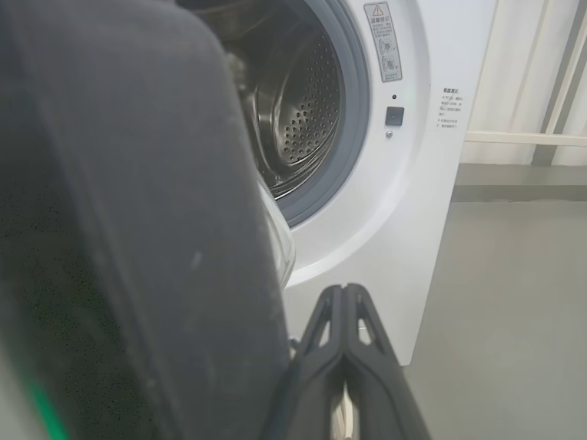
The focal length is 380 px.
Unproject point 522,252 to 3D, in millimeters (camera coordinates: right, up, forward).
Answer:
(685, -98, 1059)

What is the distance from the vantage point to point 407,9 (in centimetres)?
38.1

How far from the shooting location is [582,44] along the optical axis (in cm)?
119.0

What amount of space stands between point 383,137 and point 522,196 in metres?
1.24

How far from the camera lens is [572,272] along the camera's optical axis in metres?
0.97

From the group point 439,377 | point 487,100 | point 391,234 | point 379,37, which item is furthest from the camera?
point 487,100

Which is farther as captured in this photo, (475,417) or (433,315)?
(433,315)

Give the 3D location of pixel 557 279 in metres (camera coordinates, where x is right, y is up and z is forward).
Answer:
(0.716, -0.162, 0.939)

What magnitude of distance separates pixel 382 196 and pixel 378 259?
3.53 inches

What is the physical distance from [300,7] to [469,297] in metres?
0.76

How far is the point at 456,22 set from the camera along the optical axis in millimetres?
376

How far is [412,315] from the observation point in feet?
1.89

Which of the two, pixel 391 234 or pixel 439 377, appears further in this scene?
pixel 439 377

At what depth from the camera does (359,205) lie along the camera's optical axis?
1.619 ft

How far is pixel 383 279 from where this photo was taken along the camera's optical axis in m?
0.53

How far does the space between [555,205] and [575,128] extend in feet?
1.08

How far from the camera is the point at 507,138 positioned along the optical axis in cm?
135.1

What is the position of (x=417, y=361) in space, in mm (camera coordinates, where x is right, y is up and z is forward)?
(234, -270, 694)

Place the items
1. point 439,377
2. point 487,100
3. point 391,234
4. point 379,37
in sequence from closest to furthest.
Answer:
point 379,37
point 391,234
point 439,377
point 487,100

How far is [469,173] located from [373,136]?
114.3 centimetres

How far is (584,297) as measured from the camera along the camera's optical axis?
0.86 meters

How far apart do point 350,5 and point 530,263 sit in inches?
37.46

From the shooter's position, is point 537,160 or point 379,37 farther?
point 537,160
